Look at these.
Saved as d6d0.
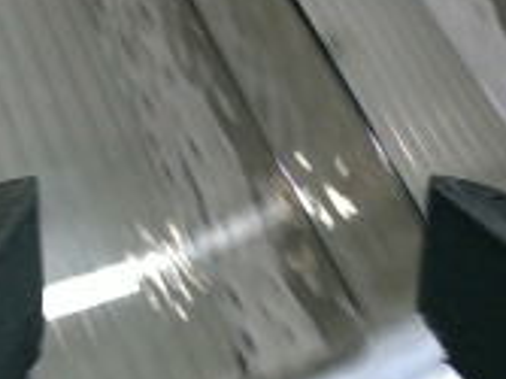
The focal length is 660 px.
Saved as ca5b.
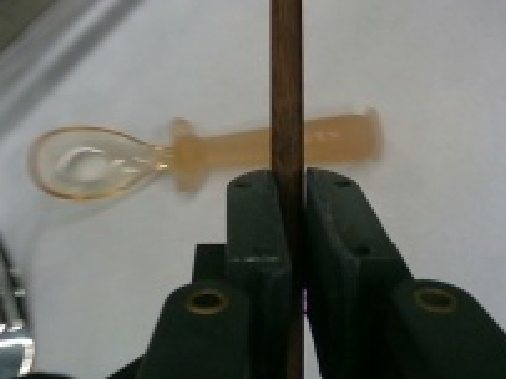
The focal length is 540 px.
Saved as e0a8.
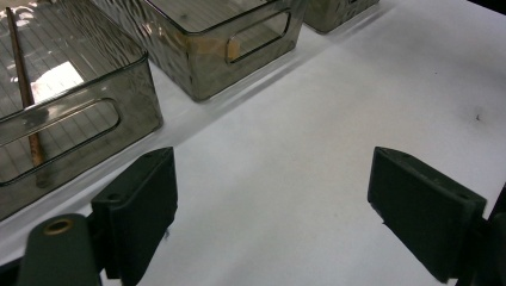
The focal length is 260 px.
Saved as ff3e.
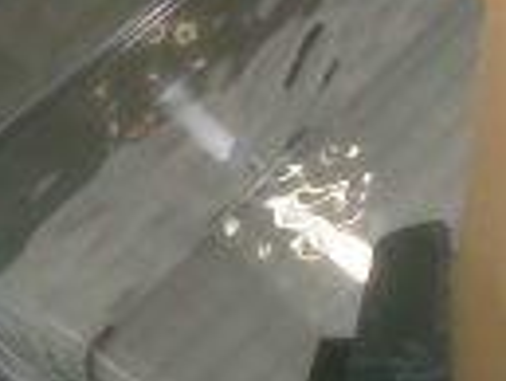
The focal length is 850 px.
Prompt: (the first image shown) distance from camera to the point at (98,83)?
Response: 26.5 cm

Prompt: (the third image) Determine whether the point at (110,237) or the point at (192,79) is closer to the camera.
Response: the point at (110,237)

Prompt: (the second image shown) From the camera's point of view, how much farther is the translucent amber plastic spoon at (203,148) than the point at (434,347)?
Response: 13.8 cm

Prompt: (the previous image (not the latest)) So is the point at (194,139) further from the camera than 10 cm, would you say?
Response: yes

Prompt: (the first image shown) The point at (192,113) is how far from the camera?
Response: 24.6 cm

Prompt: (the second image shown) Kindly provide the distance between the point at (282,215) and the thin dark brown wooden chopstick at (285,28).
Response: 3.2 cm

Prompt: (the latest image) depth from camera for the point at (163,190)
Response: 20.2 cm

